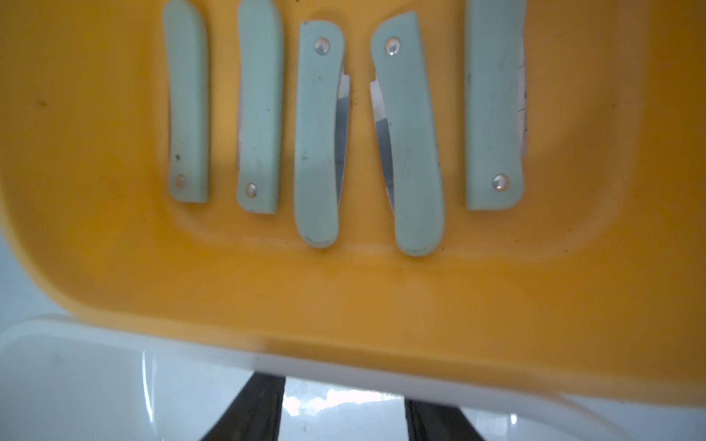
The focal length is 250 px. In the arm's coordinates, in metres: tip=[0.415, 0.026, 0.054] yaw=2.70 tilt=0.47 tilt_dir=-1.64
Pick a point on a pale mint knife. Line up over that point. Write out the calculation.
Pale mint knife: pixel (261, 37)
Where the gripper would land: (356, 325)
Gap right in the picture ≈ -0.042 m
Gap up in the picture ≈ 0.128 m
Picture right, in the arm's axes = (cos(yaw), sin(yaw)) = (cos(2.70), sin(2.70)) = (-0.904, 0.427)
Picture up, in the arm's axes = (-sin(yaw), cos(yaw)) = (-0.427, -0.904)
Move = gap right * picture right + gap up * picture up = -0.042 * (-0.904, 0.427) + 0.128 * (-0.427, -0.904) = (-0.017, -0.134) m
Goal = tip + move = (0.415, 0.026) + (-0.017, -0.134) = (0.398, -0.108) m
Distance to move = sqrt((-0.017)^2 + (-0.134)^2) = 0.135 m
Lined up before the move (within 0.02 m)? 0.135 >= 0.02, so no
